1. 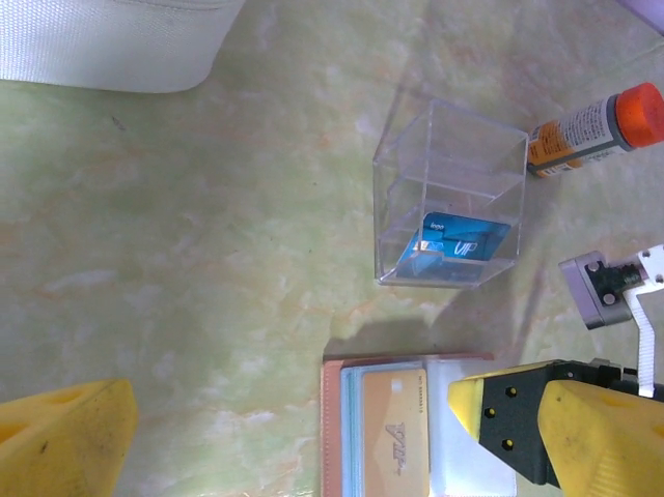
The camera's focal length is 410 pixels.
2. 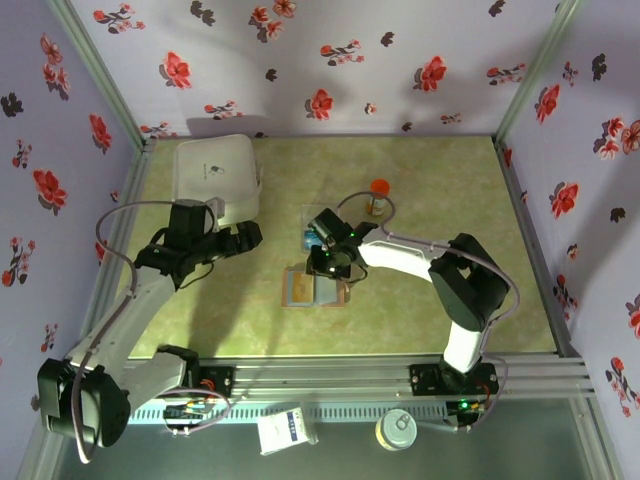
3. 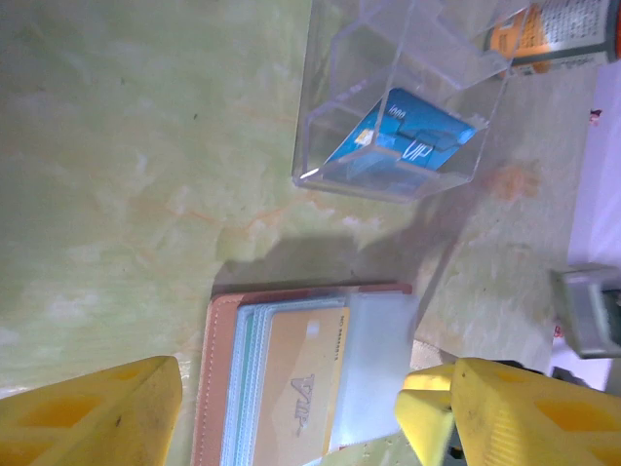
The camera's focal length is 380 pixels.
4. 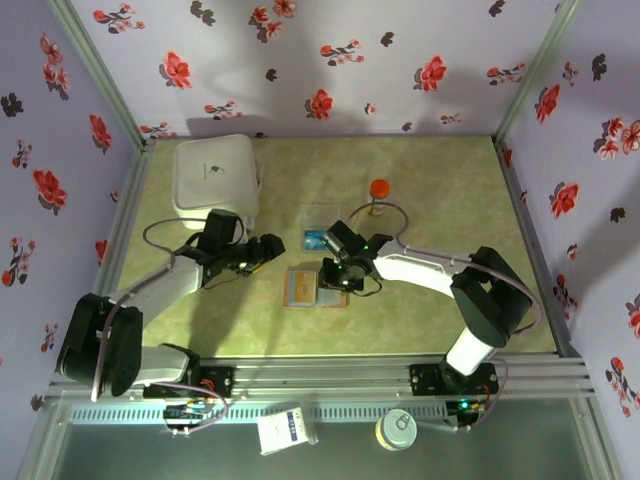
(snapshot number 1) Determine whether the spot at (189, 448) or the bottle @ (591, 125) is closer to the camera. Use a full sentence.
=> Of the two, the spot at (189, 448) and the bottle @ (591, 125), the one nearest the camera is the spot at (189, 448).
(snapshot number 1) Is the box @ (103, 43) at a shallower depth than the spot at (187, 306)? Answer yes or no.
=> Yes.
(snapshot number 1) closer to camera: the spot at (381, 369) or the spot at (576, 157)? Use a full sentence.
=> Depth-wise, of the spot at (381, 369) and the spot at (576, 157), the nearer is the spot at (381, 369).
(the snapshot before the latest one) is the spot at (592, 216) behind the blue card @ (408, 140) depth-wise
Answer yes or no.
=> Yes.
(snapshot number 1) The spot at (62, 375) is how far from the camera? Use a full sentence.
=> The camera is separated from the spot at (62, 375) by 0.196 m.
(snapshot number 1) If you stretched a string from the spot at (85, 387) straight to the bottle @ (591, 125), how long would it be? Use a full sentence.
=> Taking depth into account, the spot at (85, 387) and the bottle @ (591, 125) are 0.415 m apart.
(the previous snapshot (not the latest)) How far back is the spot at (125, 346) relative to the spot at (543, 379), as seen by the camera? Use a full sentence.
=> The depth of the spot at (125, 346) minus the depth of the spot at (543, 379) comes out to 0.068 m.
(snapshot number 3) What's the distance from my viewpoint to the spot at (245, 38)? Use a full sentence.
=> Along the camera's viewing axis, the spot at (245, 38) is 0.162 m out.
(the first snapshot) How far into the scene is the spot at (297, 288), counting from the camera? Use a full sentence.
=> Looking through the camera, the spot at (297, 288) is about 0.266 m away.
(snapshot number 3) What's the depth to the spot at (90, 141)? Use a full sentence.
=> The camera depth at the spot at (90, 141) is 0.127 m.
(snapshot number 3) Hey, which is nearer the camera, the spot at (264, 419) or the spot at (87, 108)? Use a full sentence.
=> Between the spot at (87, 108) and the spot at (264, 419), the nearer to the camera turns out to be the spot at (87, 108).
